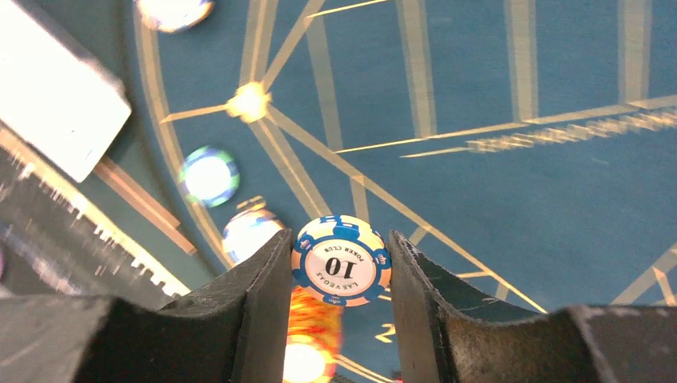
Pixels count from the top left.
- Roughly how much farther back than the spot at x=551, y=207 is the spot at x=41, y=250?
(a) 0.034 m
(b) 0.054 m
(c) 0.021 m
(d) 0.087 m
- b
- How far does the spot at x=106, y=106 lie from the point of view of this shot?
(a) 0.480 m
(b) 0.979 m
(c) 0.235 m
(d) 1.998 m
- c
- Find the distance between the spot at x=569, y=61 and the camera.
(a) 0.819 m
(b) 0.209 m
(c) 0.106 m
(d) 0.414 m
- b
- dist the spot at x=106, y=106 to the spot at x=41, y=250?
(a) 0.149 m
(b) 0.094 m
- a
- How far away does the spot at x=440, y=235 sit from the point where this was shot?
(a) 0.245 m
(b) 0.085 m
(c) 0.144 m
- a
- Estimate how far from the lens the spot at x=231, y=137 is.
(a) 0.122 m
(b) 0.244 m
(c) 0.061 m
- b
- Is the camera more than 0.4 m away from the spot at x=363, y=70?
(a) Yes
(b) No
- b
